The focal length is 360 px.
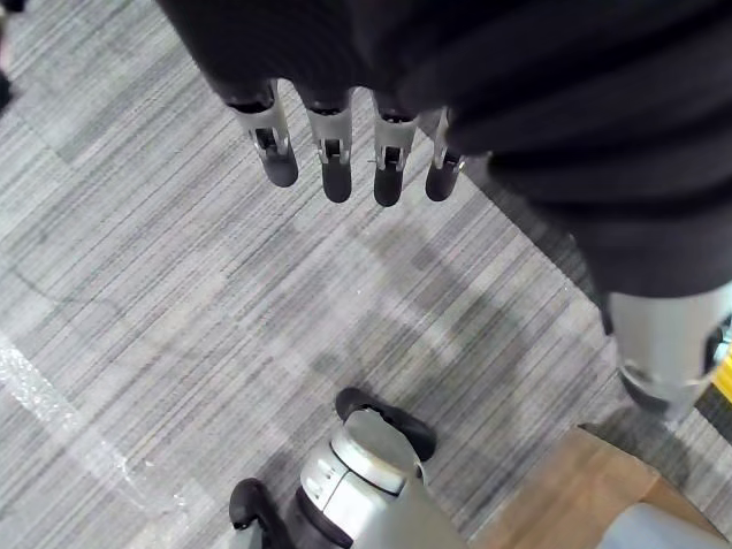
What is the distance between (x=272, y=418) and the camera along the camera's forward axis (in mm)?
583

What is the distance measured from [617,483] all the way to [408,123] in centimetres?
57.2

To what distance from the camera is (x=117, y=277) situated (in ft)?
1.99

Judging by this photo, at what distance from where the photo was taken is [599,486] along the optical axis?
491 millimetres

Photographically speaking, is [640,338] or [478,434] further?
[478,434]

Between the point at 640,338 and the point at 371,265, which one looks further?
the point at 371,265

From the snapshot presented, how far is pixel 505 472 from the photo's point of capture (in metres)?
0.57

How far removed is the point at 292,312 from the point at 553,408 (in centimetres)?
46.3

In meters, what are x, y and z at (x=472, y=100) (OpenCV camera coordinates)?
(0.016, -0.025, 0.054)

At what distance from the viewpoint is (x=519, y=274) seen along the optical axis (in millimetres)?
608

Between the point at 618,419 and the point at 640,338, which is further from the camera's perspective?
the point at 618,419

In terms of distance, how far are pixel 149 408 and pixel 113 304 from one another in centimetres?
18.0

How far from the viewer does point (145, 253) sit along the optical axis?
2.008 feet

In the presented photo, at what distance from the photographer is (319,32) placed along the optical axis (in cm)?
6.3

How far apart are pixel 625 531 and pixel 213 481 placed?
0.59 metres

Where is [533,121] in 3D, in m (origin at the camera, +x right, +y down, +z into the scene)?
(0.023, -0.021, 0.051)

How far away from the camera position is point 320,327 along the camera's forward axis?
0.60m

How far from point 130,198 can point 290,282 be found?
0.30 m

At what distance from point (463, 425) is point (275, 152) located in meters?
0.56

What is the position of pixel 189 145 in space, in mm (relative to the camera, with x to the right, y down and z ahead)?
(-298, -217, 633)

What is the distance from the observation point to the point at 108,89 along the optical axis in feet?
2.10
